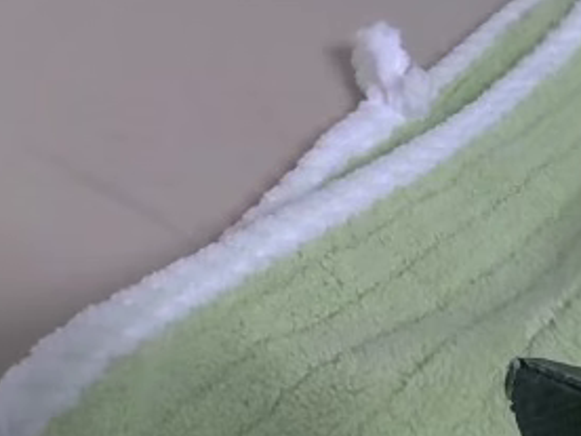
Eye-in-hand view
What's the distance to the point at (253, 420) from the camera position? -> 13.3 cm
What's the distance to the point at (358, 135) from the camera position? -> 21.2 cm
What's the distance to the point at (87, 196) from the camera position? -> 18.8 cm
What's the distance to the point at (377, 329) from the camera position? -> 16.6 cm
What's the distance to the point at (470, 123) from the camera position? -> 21.8 cm
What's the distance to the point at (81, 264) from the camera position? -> 17.2 cm
